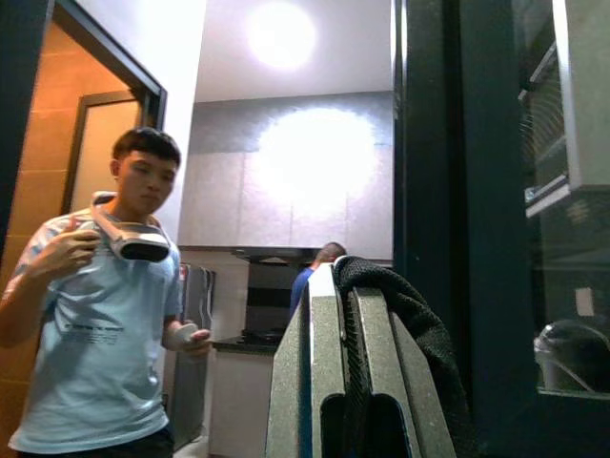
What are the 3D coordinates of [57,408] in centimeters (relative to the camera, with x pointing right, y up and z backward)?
(-60.5, -45.7, -94.2)

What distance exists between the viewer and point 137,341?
1071 millimetres

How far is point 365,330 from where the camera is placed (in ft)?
0.263

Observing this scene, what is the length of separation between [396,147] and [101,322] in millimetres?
892

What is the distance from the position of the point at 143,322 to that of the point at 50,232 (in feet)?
1.131

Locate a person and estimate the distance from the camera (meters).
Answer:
[94, 323], 0.997 meters

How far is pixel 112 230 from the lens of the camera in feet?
3.307

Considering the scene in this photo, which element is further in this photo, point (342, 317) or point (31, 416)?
point (31, 416)

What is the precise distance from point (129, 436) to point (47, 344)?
32.2 centimetres

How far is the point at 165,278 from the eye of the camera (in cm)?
116.9

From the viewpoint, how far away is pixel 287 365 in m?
0.076

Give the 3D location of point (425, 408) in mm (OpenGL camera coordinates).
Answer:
(22, -33, -67)

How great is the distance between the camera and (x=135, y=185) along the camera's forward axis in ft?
3.381

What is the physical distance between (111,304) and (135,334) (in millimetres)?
112

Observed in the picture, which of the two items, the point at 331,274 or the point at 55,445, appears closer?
the point at 331,274

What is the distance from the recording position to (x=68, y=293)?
0.969 m

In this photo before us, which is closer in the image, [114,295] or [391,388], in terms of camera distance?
[391,388]

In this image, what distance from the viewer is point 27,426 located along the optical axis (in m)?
0.932
